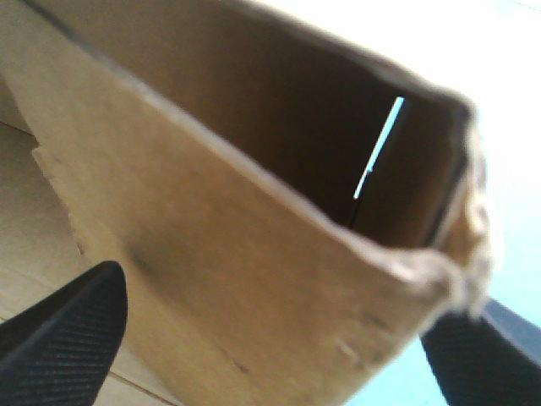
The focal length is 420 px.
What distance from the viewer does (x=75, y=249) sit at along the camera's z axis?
0.23m

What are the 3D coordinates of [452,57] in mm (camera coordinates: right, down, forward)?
(157, -108, 360)

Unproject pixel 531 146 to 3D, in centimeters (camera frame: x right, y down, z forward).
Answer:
(18.8, -2.6, 30.2)

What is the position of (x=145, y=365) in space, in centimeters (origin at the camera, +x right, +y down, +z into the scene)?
(-5.8, 8.6, 19.8)

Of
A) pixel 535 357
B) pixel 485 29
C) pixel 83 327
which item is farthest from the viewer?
pixel 485 29

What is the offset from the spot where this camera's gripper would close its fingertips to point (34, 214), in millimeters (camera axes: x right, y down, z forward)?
(-137, -14, 120)

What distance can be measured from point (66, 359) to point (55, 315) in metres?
0.01

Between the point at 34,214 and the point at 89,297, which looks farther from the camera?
the point at 34,214

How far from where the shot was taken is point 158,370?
18.7 cm

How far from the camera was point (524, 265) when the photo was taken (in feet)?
0.80

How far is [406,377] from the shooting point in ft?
0.67

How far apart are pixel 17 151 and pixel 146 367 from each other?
16.5 centimetres

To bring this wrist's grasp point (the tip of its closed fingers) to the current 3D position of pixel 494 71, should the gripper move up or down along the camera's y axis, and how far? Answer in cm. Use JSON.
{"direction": "up", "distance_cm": 12.6}

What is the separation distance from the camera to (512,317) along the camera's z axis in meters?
0.09

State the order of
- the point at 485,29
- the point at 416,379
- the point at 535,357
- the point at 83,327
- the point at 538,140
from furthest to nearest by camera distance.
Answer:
the point at 485,29
the point at 538,140
the point at 416,379
the point at 83,327
the point at 535,357

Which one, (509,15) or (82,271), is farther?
(509,15)

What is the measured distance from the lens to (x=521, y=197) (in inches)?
10.80

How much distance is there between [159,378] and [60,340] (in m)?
0.12

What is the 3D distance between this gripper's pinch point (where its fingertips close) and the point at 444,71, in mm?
295

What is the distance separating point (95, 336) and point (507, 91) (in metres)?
0.35

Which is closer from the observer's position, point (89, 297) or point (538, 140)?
point (89, 297)

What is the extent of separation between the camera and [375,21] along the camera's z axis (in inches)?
15.09

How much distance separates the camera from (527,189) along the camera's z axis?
27.9cm

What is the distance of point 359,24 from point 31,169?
0.29 metres

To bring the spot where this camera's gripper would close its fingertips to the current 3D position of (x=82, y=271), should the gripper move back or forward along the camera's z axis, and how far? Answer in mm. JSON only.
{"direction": "forward", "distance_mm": 102}

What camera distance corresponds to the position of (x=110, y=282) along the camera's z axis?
0.11 m

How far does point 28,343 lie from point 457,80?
34.9cm
